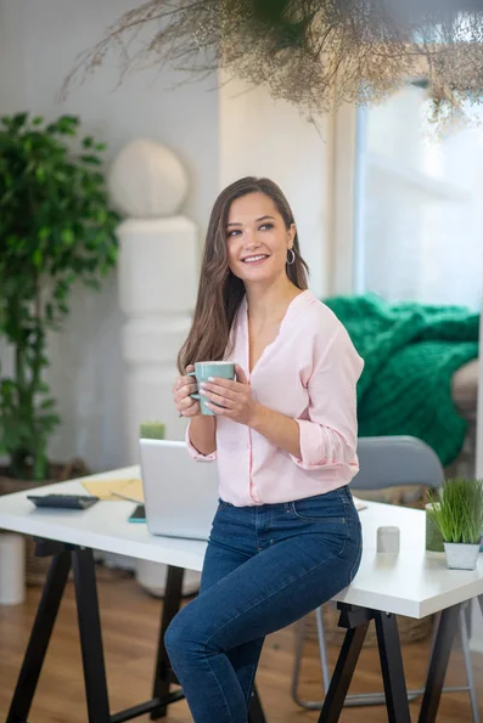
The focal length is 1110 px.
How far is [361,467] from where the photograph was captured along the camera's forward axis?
331 cm

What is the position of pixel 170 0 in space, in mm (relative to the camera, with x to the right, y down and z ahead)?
(-153, -784, 2410)

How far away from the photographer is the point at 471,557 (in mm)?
2348

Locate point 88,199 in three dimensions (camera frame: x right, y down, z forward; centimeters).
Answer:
(-61, -64, 441)

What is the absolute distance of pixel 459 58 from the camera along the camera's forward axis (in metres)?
2.29

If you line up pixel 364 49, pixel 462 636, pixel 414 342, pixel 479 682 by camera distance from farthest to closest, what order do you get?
pixel 414 342 → pixel 479 682 → pixel 462 636 → pixel 364 49

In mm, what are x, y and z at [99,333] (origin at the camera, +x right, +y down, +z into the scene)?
(-622, -122, 4852)

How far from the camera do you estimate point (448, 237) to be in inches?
176

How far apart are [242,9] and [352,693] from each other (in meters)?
2.22

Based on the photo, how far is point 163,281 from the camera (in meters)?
4.32

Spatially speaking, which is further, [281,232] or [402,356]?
[402,356]

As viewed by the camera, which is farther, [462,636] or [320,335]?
[462,636]

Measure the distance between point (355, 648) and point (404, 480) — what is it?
107 centimetres

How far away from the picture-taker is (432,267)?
452 cm

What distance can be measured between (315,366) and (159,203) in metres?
2.23

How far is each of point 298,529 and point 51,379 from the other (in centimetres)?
295

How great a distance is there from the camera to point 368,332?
418 centimetres

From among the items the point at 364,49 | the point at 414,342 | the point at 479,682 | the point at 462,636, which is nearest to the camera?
the point at 364,49

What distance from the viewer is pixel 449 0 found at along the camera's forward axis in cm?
167

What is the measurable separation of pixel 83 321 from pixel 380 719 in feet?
7.72

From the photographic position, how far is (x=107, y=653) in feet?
12.4

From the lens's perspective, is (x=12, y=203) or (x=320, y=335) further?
(x=12, y=203)

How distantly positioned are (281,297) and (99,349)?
256 cm
